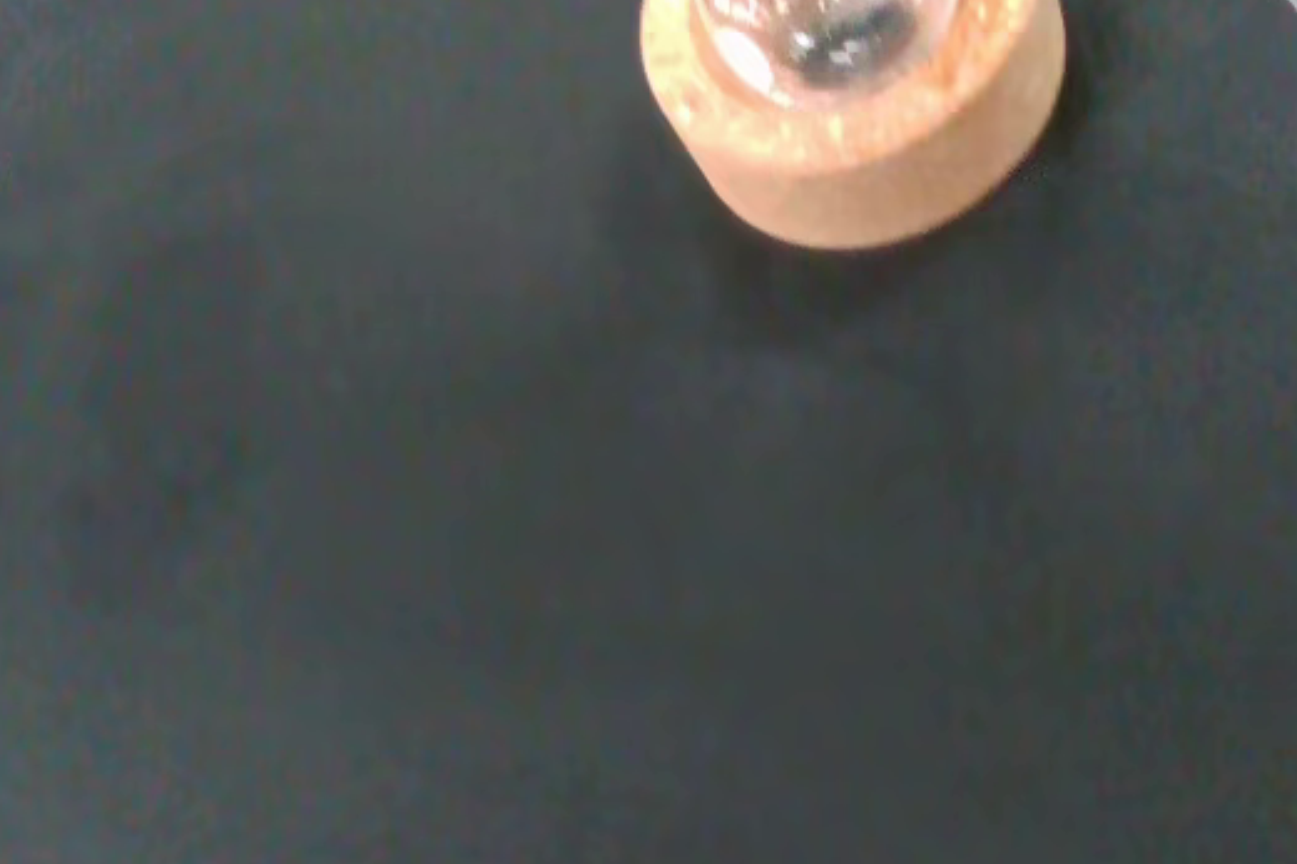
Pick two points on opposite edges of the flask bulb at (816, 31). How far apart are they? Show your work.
Actual size ≈ 4.4 cm
Endpoints: (710, 31), (947, 31)
Apparent size = 947 - 710 = 237 px
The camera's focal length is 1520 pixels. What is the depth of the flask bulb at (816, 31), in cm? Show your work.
Depth = focal length × actual size / apparent size = 1520 × 4.4 / 237 = 28.2 cm
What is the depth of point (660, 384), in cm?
30.7
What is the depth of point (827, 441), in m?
0.291
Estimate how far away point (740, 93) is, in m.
0.284
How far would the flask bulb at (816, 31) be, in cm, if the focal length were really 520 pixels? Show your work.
Depth = focal length × actual size / apparent size = 520 × 4.4 / 237 = 9.7 cm
